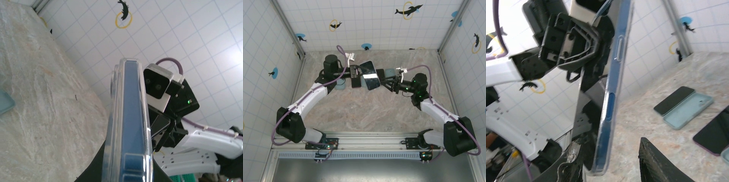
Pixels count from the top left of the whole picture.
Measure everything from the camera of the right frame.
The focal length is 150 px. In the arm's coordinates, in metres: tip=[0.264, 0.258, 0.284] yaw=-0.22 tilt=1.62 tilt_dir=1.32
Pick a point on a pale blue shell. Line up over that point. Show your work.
Pale blue shell: at (689, 111)
Going straight down, the gripper lands at: (612, 145)
Offset right in the picture ≈ 0.114 m
Offset up in the picture ≈ 0.318 m
Picture right, in the arm's axes = (cos(yaw), sin(yaw)) = (cos(-0.22), sin(-0.22)) = (0.976, -0.218)
Picture up, in the arm's axes = (-sin(yaw), cos(yaw)) = (0.218, 0.976)
Move = offset right × picture right + offset up × picture up = 0.114 × (0.976, -0.218) + 0.318 × (0.218, 0.976) = (0.181, 0.286) m
Goal = tip + move = (0.264, 0.258) + (0.181, 0.286) = (0.445, 0.544) m
Length of the move = √(0.181² + 0.286²) = 0.338 m
Lined up before moving (within 0.02 m)? 0.338 ≥ 0.02, so no
